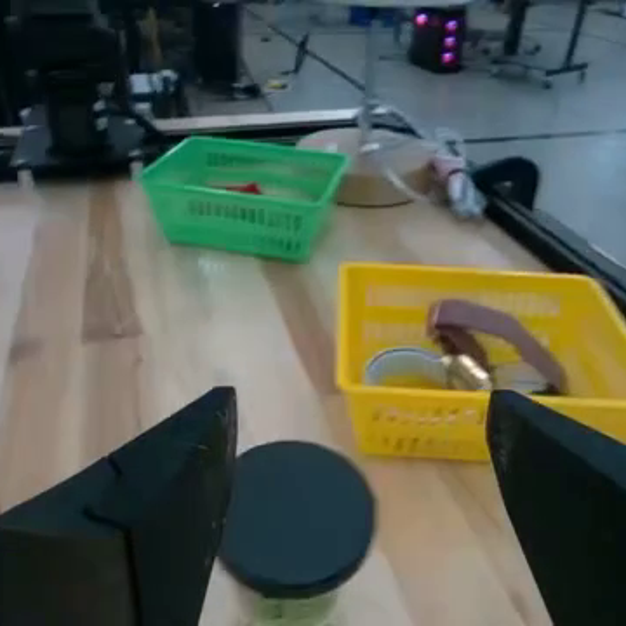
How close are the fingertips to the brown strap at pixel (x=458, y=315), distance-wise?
About 8.2 inches straight-line.
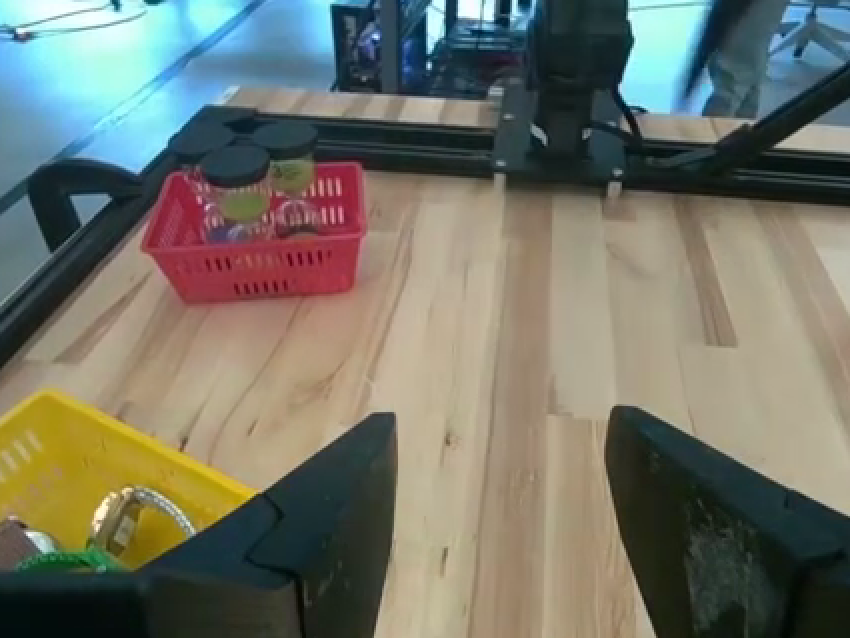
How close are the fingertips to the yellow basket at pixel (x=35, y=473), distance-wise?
About 12.8 inches straight-line.
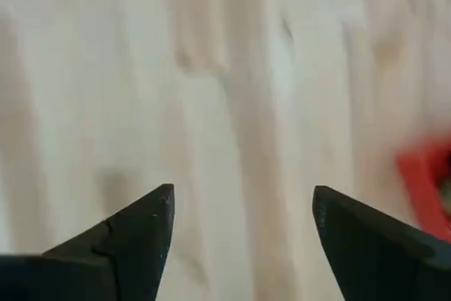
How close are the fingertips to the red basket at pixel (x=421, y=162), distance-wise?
About 9.4 inches straight-line.
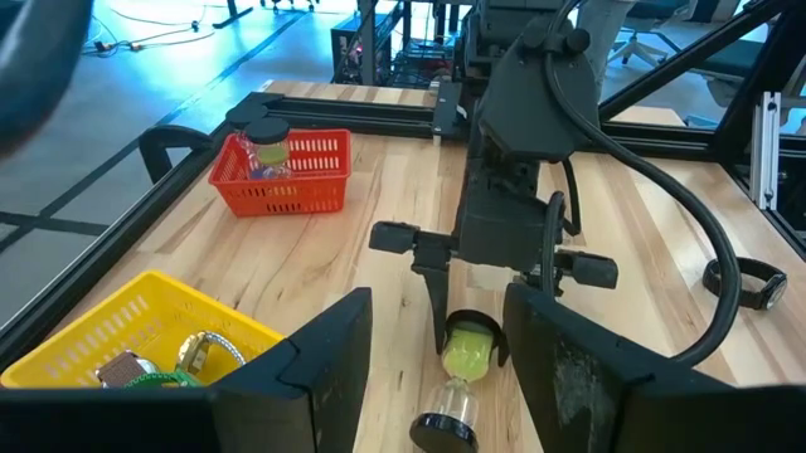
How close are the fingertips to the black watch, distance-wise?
About 16.2 inches straight-line.
